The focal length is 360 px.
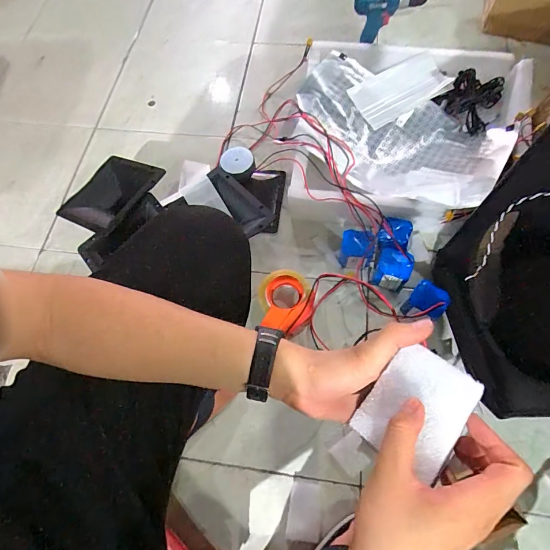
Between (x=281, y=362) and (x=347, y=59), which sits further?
(x=347, y=59)

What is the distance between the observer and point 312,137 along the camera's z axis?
2.747ft

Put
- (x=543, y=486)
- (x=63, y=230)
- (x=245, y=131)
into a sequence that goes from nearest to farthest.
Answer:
(x=543, y=486) → (x=63, y=230) → (x=245, y=131)

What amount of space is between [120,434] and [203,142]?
2.735 feet

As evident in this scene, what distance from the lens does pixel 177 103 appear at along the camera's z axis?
1.069 meters

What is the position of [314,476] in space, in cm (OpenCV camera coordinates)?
(7.4, 37.4, 67.2)

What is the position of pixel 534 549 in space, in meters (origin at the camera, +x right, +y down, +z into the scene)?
(0.441, 0.465, 0.612)

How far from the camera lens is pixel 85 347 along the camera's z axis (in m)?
0.315

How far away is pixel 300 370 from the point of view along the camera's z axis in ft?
0.987

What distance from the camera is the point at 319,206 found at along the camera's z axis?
0.800 m

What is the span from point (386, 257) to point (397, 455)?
553 millimetres

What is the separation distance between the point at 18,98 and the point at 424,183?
1.437 meters

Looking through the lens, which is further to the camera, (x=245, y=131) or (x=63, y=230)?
(x=245, y=131)

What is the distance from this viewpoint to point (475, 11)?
1054 millimetres

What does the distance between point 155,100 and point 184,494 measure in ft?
3.355

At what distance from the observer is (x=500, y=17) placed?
105.5 cm

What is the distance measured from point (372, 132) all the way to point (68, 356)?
0.828m

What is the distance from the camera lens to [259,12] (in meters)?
1.214

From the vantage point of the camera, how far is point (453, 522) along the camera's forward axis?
0.228m

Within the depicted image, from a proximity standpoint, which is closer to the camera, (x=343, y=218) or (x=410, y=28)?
(x=343, y=218)

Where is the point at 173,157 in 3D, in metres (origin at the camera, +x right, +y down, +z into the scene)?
(-0.294, -0.344, 1.032)

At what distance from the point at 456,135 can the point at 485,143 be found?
0.070 metres

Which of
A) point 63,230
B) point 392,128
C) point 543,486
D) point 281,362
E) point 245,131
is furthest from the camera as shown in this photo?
point 245,131
